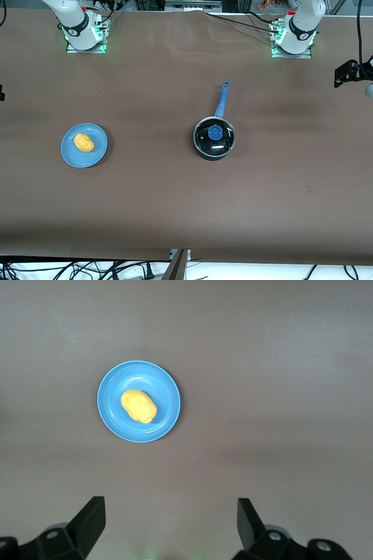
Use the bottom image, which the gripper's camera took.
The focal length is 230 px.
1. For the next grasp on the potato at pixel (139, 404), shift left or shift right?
From the hand's current position, the potato at pixel (139, 404) is to the left.
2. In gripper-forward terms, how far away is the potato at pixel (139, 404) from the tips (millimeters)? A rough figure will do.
Along where the gripper points, the separation between its tips and the potato at pixel (139, 404) is 354mm.
